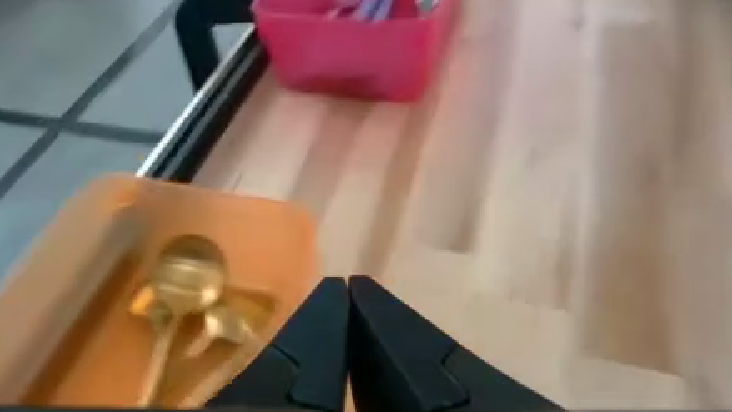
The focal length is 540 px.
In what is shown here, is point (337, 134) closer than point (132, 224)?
No

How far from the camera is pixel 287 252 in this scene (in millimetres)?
249

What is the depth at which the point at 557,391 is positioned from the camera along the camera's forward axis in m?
0.244

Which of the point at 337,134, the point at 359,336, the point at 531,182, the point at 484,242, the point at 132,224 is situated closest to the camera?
the point at 359,336

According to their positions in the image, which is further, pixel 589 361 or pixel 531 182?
pixel 531 182

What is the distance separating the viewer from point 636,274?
0.282 meters

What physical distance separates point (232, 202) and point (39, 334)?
0.111 m

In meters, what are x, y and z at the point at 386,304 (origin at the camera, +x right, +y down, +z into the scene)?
(0.003, 0.016, 0.091)

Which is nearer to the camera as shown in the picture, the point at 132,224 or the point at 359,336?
the point at 359,336

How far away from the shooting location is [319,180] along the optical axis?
1.126 feet

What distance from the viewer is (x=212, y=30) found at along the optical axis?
45.8 cm

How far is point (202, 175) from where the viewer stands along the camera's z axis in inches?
13.84

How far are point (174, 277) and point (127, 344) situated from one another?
0.044m

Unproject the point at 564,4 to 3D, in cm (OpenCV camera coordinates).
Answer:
(16.0, -16.5, 46.2)

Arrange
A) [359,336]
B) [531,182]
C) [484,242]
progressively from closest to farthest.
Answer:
[359,336]
[484,242]
[531,182]

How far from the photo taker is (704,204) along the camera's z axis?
0.310 m

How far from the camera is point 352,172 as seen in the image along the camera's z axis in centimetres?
34.6

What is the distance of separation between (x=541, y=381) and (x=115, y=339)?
0.676ft

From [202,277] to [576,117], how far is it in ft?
0.845

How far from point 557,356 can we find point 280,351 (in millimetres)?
213

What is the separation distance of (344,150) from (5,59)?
2682 mm

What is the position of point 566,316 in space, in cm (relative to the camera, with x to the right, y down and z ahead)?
(9.4, 5.2, 26.9)

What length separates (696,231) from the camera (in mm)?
298
